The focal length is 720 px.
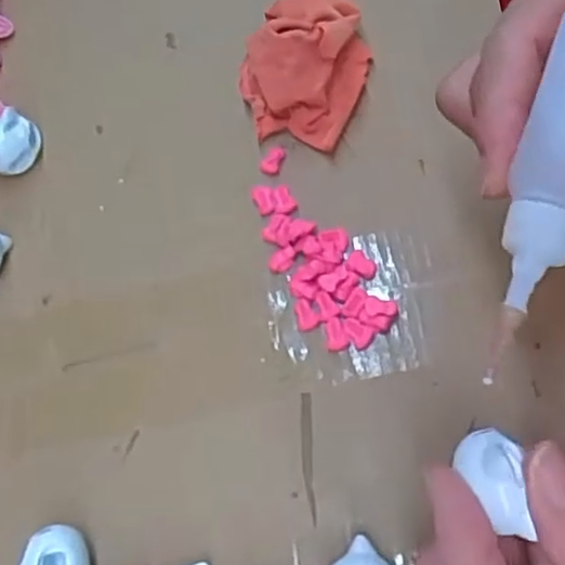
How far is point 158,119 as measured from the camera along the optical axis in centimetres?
31.8

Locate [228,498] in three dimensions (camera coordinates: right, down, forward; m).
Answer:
(-0.018, 0.074, 0.259)

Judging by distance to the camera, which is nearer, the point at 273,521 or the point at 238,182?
the point at 273,521

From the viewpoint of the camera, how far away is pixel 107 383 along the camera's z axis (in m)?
0.282

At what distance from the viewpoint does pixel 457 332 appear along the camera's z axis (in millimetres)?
264

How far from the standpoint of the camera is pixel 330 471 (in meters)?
0.255

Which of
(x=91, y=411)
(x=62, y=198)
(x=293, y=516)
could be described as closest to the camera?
(x=293, y=516)

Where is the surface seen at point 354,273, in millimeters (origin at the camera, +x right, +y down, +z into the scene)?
(27, -4, 273)

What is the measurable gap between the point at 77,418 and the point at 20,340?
0.137 ft

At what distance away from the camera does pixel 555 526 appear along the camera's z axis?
17.7cm

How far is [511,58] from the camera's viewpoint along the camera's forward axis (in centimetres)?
18.0

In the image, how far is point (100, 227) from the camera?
1.001 feet

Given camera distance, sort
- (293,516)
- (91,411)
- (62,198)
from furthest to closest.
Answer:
(62,198) > (91,411) > (293,516)

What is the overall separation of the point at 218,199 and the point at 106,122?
6.7cm

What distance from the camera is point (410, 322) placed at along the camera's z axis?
0.878 feet

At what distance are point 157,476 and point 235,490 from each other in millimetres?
29

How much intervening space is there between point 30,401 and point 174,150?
11.5cm

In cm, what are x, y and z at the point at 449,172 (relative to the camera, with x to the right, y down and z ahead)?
(6.8, -4.4, 28.3)

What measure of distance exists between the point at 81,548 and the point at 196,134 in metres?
0.165

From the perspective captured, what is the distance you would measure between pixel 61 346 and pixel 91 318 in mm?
15

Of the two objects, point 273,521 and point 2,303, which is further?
point 2,303

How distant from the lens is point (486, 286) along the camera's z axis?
0.876ft
